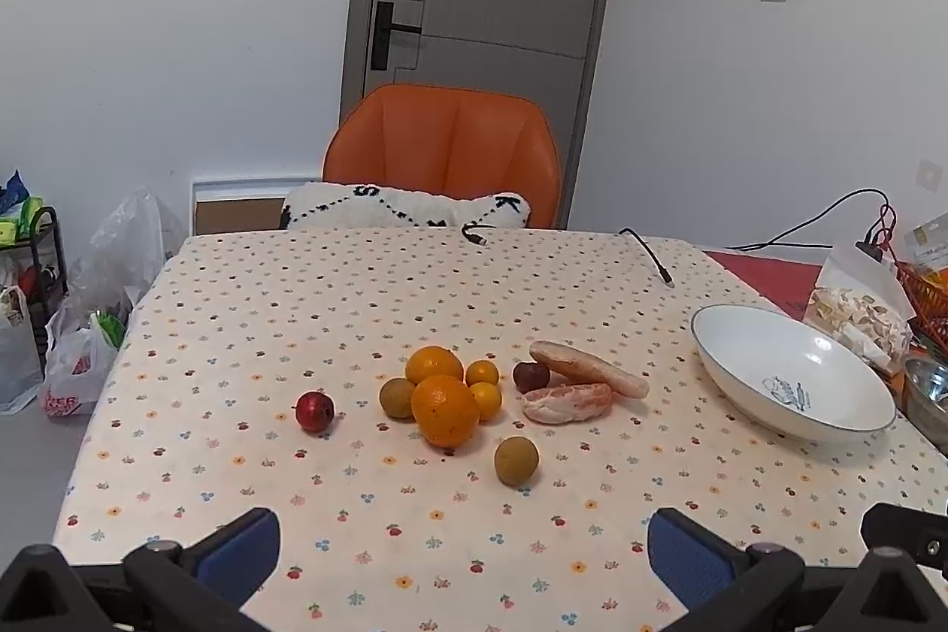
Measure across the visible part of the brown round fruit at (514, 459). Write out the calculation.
True size ≈ 2.8 cm
Edges: (498, 477), (532, 442)
Apparent size = √((532 - 498)² + (477 - 442)²) = 49 px
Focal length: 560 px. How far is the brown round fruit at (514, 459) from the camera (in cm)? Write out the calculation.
Depth = focal length · true size / apparent size = 560 · 2.8 / 49 = 32.0 cm
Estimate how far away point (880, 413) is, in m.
0.38
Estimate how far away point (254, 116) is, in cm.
154.8
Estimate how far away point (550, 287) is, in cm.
57.3
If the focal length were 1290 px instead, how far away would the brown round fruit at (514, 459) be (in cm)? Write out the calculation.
Depth = focal length · true size / apparent size = 1290 · 2.8 / 49 = 73.7 cm
